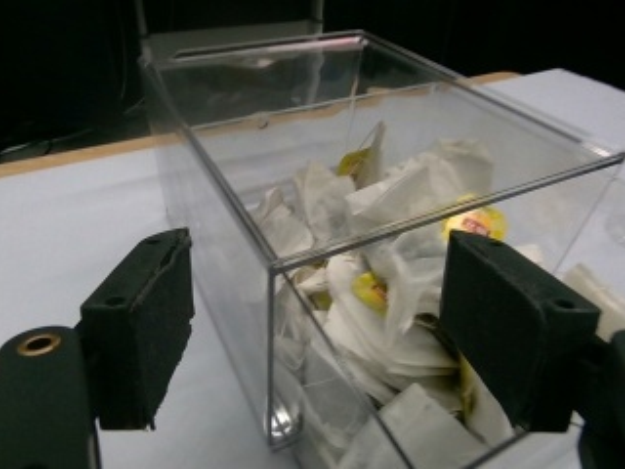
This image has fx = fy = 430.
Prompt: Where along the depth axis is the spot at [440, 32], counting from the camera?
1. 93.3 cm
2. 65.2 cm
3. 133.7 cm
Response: 3

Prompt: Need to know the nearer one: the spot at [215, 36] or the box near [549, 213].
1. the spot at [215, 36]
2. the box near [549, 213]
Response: 2

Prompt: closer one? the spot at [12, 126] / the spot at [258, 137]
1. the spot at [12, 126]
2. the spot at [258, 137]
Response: 2

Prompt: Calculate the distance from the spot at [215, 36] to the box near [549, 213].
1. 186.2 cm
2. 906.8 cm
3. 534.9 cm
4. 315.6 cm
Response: 1

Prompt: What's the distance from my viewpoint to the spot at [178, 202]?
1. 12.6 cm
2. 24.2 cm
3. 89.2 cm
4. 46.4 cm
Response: 2

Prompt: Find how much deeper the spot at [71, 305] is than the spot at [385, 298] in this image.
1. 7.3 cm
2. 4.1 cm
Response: 1

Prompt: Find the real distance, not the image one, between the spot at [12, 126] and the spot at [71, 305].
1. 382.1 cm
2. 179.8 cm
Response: 2

